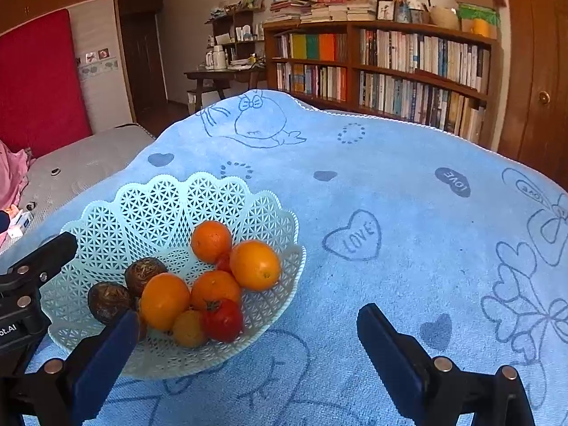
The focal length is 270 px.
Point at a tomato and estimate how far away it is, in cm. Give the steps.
Location: (222, 322)
Edge pixels: (202, 320), (242, 320)
Span in pixels = 242 - 202 = 40 px
Actual span ~ 2.5 cm
Depth = focal length * actual span / span in pixels = 270 * 2.5 / 40 = 16.9 cm
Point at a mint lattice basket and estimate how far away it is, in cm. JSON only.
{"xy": [152, 218], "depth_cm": 28.1}
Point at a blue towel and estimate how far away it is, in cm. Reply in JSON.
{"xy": [480, 260], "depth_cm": 21.3}
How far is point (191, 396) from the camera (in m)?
0.152
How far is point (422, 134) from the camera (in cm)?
42.2
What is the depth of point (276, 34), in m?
1.677
